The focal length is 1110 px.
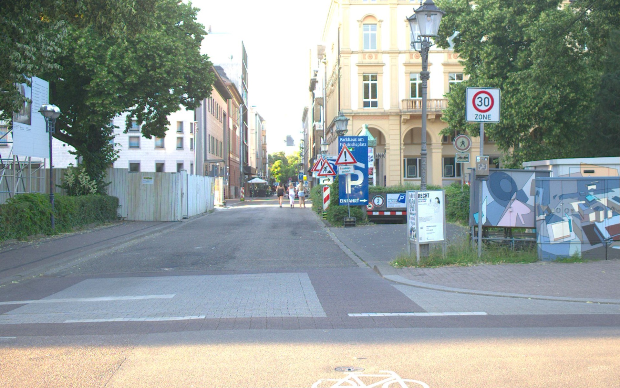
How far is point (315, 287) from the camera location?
14935 mm

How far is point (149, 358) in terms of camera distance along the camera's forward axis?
8.84 m

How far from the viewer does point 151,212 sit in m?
45.6

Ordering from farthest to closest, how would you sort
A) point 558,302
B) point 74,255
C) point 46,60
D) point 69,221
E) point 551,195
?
point 69,221 → point 46,60 → point 74,255 → point 551,195 → point 558,302

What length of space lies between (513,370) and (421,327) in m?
2.36

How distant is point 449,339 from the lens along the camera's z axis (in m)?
9.60

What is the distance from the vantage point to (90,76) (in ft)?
141

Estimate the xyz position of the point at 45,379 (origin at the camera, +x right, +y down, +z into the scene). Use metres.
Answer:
(-1.86, 1.32, 7.81)

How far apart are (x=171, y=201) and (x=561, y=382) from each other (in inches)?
1525

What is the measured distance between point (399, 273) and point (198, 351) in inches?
339

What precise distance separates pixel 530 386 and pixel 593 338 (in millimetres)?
2553

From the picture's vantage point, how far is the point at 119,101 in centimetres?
3910

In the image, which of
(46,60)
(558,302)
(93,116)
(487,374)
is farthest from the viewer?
(93,116)

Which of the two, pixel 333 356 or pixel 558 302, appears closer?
pixel 333 356

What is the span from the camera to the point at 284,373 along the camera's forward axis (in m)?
7.98

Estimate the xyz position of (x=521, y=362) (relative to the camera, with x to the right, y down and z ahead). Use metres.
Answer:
(1.62, 1.29, 8.37)

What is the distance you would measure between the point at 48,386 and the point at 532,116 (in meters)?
45.2

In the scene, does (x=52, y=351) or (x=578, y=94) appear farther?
(x=578, y=94)

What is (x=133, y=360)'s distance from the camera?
28.3ft

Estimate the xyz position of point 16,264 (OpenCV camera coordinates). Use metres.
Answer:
(-5.30, 1.33, 20.13)

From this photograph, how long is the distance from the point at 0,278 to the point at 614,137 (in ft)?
144

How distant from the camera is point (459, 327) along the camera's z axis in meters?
10.4

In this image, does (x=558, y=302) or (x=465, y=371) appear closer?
(x=465, y=371)
